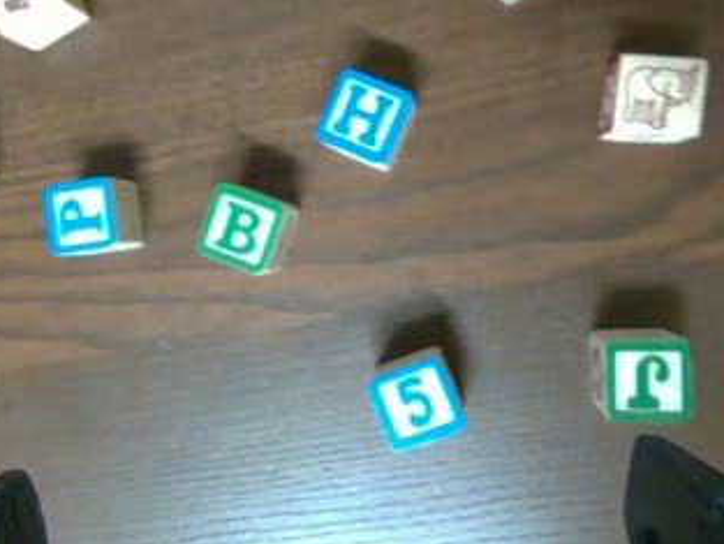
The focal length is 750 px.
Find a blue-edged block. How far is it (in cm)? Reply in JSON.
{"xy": [368, 112], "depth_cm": 29.3}
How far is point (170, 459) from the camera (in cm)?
33.9
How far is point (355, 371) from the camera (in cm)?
32.5
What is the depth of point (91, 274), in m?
0.345
